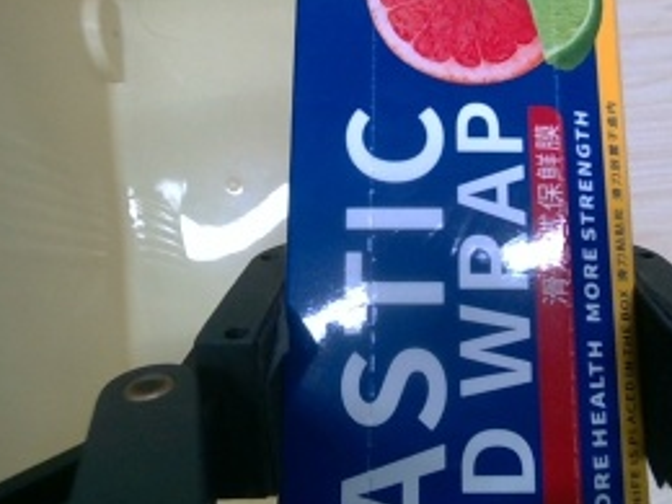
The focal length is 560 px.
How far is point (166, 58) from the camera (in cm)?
35.4
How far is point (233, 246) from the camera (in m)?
0.352
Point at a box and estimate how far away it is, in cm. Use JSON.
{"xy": [451, 324], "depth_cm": 8.4}
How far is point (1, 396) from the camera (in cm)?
20.9
